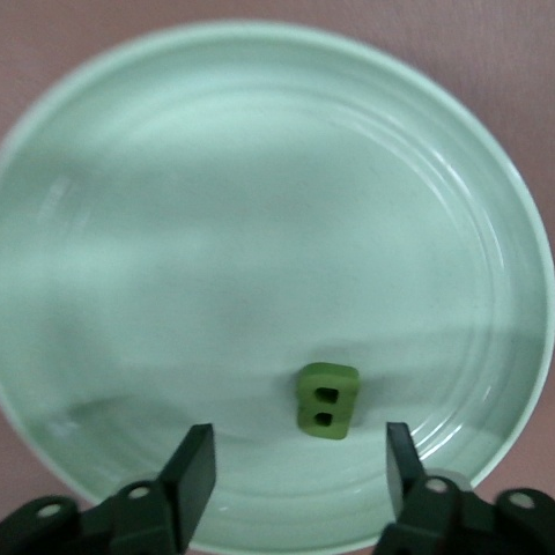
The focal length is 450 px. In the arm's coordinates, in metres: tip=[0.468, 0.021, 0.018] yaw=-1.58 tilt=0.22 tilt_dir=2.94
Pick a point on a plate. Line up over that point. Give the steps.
Plate: pixel (239, 202)
Spot straight below the gripper: (303, 414)
Error right in the image ≈ -0.020 m
Error up in the image ≈ 0.084 m
Image right, in the arm's axes = (cos(yaw), sin(yaw)) = (cos(-1.58), sin(-1.58)) = (-0.009, -1.000)
Image up, in the arm's axes = (-sin(yaw), cos(yaw)) = (1.000, -0.009)
Move = error right × image right + error up × image up = -0.020 × (-0.009, -1.000) + 0.084 × (1.000, -0.009) = (0.084, 0.019) m
Goal = tip + move = (0.468, 0.021) + (0.084, 0.019) = (0.552, 0.040) m
Length of the move = √(0.084² + 0.019²) = 0.086 m
Lined up already (within 0.02 m)? 0.086 ≥ 0.02, so no
